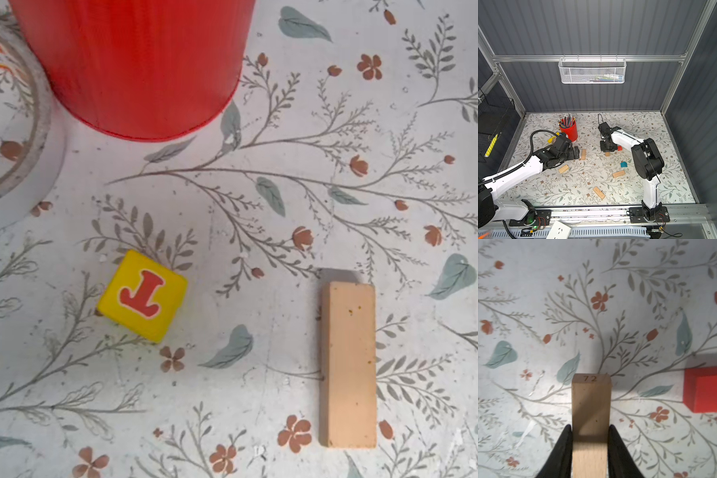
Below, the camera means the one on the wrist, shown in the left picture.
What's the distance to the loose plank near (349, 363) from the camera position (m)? 0.222 m
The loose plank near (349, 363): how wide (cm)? 2.7 cm
